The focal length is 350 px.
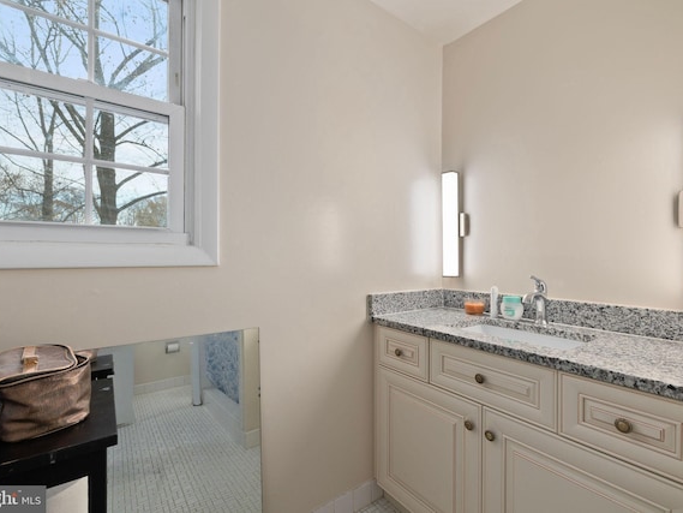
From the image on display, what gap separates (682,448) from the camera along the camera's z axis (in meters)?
0.84

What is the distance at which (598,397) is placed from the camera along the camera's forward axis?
0.99 m

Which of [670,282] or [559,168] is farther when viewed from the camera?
[559,168]

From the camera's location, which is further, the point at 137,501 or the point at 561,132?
the point at 561,132

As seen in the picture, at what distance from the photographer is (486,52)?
1.90 m

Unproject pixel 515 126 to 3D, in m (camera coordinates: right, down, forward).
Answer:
(0.89, -0.66, 1.78)

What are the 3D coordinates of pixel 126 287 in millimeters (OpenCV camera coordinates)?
(-722, 105, 1191)

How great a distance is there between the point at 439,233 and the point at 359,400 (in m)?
1.05

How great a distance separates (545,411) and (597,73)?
1.41 meters

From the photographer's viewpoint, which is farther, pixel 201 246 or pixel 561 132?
pixel 561 132

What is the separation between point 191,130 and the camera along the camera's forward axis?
1.35 m

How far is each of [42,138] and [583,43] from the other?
2.14 metres

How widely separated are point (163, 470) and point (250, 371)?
421mm

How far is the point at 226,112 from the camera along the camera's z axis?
54.1 inches

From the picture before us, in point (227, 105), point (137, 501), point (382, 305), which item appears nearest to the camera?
point (137, 501)

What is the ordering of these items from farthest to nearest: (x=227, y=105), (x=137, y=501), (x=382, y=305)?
(x=382, y=305)
(x=227, y=105)
(x=137, y=501)

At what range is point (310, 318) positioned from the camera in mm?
1600

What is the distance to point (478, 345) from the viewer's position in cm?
128

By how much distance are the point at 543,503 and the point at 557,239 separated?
108cm

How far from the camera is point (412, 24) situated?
196 centimetres

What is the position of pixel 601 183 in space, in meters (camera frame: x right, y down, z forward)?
(1.11, -0.31, 1.48)

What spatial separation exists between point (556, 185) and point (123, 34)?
1.89 metres

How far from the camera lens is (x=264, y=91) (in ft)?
4.82
